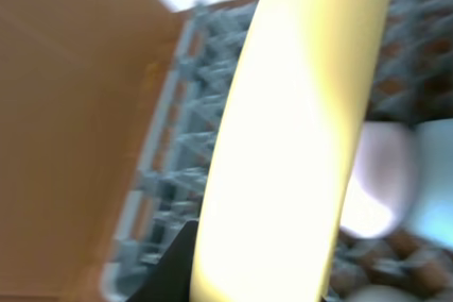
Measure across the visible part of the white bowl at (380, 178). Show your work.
Physical size ≈ 10.9 cm
Edges: (370, 237), (397, 124)
Apparent size = sqrt((397 - 370)^2 + (237 - 124)^2) = 116 px
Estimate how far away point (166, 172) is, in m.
0.51
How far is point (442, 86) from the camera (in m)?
0.39
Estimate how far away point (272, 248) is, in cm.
5.8
